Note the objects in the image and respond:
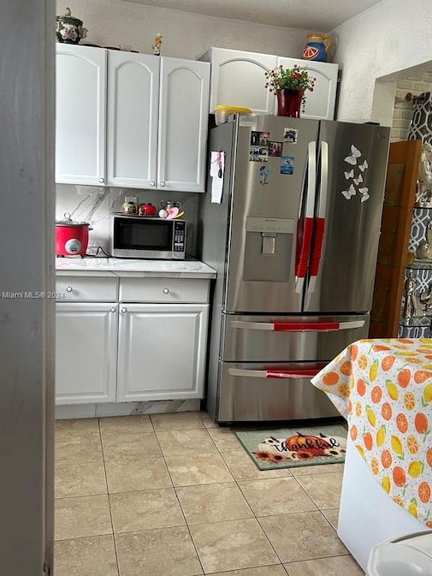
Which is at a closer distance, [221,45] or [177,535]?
[177,535]

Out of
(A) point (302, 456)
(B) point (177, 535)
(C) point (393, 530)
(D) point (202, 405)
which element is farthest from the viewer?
(D) point (202, 405)

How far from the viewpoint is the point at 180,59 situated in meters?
3.48

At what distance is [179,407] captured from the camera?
357 cm

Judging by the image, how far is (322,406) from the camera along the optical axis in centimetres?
347

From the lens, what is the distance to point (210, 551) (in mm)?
2183

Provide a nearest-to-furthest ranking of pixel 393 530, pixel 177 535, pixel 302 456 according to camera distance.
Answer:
pixel 393 530 < pixel 177 535 < pixel 302 456

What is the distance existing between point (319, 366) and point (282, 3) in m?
2.30

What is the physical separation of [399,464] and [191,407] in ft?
6.42

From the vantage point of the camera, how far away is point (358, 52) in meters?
3.63

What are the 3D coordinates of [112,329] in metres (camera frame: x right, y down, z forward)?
(-0.62, 0.25, 3.27)

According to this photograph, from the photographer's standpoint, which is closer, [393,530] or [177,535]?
[393,530]

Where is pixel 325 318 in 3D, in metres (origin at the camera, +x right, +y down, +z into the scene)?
(0.67, 0.19, 3.35)

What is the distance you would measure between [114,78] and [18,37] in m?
3.09

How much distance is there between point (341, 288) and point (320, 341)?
357 millimetres

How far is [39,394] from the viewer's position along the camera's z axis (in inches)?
22.3

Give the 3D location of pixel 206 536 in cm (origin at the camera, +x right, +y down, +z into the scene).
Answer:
(-4, 104, 228)

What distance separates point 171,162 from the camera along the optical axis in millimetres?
3555

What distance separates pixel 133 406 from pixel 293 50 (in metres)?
2.78

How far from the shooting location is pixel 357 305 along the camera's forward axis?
3385mm

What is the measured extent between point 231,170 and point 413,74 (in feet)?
4.05

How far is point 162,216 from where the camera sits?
12.1 feet

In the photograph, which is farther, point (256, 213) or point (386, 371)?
point (256, 213)
